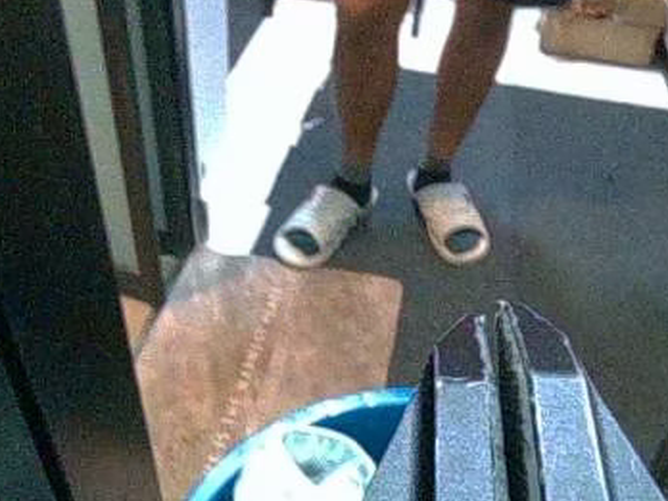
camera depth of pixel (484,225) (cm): 137.7
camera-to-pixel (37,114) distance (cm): 32.1
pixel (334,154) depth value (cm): 152.9
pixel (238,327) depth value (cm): 117.1
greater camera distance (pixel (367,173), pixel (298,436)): pixel (367,173)
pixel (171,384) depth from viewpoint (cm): 109.3
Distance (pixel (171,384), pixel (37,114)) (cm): 81.4
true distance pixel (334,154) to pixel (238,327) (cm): 48.8
